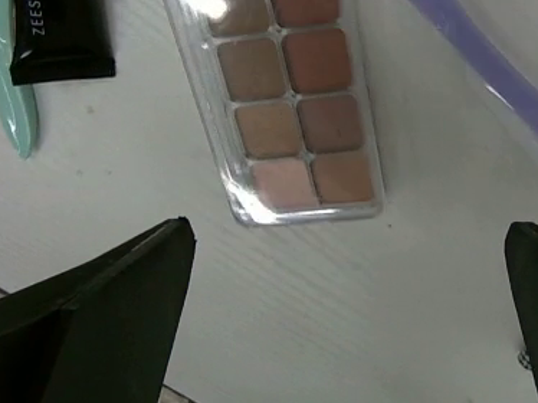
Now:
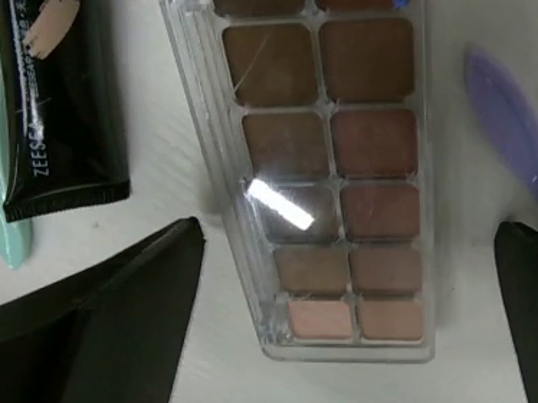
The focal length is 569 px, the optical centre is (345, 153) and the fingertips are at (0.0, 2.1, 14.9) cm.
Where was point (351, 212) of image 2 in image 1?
[294, 64]
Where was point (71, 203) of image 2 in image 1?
[67, 74]
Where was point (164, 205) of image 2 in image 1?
[144, 83]
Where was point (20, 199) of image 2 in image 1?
[24, 62]
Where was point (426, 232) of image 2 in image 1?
[359, 79]
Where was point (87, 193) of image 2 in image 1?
[81, 64]
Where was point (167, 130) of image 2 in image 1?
[141, 5]
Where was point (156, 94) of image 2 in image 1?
out of view
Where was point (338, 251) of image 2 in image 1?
[288, 105]
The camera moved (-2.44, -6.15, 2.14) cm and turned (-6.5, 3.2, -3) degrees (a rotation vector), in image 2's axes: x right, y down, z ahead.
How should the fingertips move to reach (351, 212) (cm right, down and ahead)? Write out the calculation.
In image 1: (294, 64)
Lens distortion: small
With the camera's turn undone = (294, 64) rotated by (6.5, -3.2, 3) degrees = (267, -8)
Parallax in y = -8 - 212 = -220 px
Pixels from centre = -8 - 153 = -161 px
Depth = (focal length * move down - pixels from centre * move ahead) / parallax = (569 * (-6.15) - (-161) * 2.14) / (-220) = (-3499.35 - (-344.54)) / (-220) = -3154.81 / (-220) = 14.3 cm
Right of the camera = (x - centre x) * depth / focal length = (351 - 345) * 14.3 / 569 = 0.2 cm
Down from the camera = (y - centre y) * depth / focal length = (212 - 153) * 14.3 / 569 = 1.5 cm
Offset = (right, down, depth) - fingertips = (0.2, 1.5, 14.3) - (0.0, 2.1, 14.9) = (0.2, -0.6, -0.6) cm
Would closing now pinch that exact spot? yes
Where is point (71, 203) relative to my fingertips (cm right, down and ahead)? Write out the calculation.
In image 1: (67, 74)
Lens distortion: small
With the camera's turn undone = (67, 74) rotated by (6.5, -3.2, 3) degrees = (26, -13)
Parallax in y = -13 - 203 = -216 px
Pixels from centre = -13 - 153 = -166 px
Depth = (focal length * move down - pixels from centre * move ahead) / parallax = (569 * (-6.15) - (-166) * 2.14) / (-216) = (-3499.35 - (-355.24)) / (-216) = -3144.11 / (-216) = 14.6 cm
Right of the camera = (x - centre x) * depth / focal length = (71 - 345) * 14.6 / 569 = -7.0 cm
Down from the camera = (y - centre y) * depth / focal length = (203 - 153) * 14.6 / 569 = 1.3 cm
Offset = (right, down, depth) - fingertips = (-7.0, 1.3, 14.6) - (0.0, 2.1, 14.9) = (-7.0, -0.8, -0.3) cm
Would closing now pinch that exact spot? no
